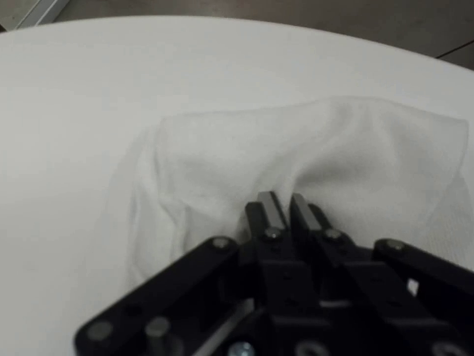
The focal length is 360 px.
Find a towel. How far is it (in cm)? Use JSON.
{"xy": [222, 149], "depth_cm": 17.8}
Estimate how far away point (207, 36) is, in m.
0.23
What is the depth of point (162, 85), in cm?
22.2
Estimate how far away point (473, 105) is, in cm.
18.6
